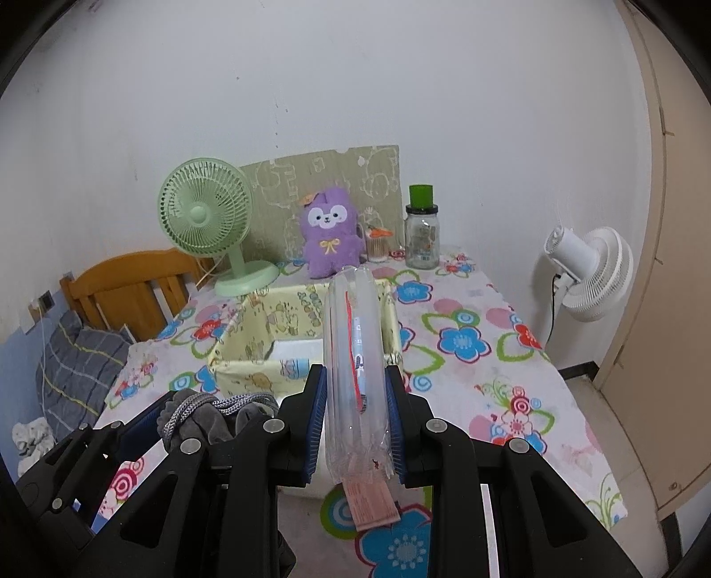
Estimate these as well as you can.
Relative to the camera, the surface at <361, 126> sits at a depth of 56.8 cm.
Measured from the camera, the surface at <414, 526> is 17.6 cm away.
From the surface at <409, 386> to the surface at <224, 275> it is 55.5 cm.
